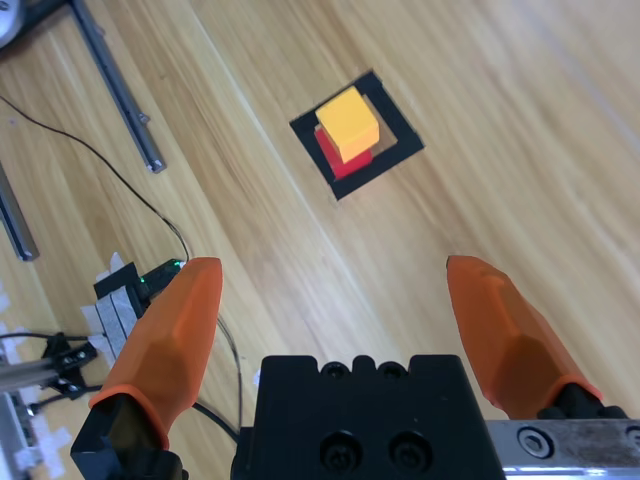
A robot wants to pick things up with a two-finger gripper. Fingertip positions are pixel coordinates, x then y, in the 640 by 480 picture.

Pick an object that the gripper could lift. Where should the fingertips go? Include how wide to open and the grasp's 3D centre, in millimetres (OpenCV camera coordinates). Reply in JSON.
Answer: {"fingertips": [[312, 122], [389, 143]], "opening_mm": 74, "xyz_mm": [28, -104, 354]}

